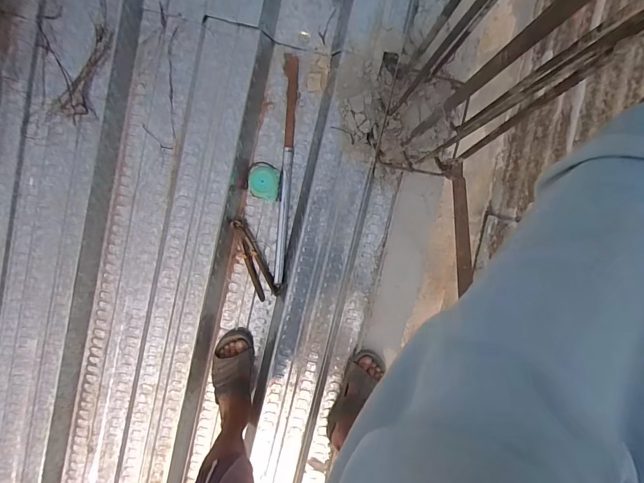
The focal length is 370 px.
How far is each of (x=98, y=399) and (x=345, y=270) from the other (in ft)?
2.619

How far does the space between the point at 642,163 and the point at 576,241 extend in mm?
58

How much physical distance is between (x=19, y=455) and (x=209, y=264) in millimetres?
760

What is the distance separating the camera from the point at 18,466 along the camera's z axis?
101.0cm

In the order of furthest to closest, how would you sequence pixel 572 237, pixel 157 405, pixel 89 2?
pixel 157 405, pixel 89 2, pixel 572 237

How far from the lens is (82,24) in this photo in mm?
884

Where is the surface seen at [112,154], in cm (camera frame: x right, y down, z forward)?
(-54.2, -22.5, 95.4)

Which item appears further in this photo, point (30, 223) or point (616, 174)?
point (30, 223)

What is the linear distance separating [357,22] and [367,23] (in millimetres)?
23

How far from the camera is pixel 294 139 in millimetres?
954

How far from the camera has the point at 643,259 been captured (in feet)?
0.469

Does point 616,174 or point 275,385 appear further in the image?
point 275,385

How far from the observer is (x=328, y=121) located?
897 millimetres

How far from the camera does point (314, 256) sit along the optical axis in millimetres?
942

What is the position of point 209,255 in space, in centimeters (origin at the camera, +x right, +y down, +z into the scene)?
(-28.8, 3.6, 94.2)

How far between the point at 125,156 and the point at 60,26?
34.4 centimetres

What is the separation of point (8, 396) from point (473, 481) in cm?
128.7

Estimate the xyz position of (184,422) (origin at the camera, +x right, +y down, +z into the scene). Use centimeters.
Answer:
(-38.5, 50.7, 102.9)

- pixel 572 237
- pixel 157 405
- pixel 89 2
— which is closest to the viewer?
pixel 572 237

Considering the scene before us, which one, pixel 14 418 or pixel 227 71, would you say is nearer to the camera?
pixel 227 71

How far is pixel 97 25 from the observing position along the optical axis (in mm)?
855

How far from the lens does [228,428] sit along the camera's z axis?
0.881 meters

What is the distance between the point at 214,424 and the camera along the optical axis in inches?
40.92
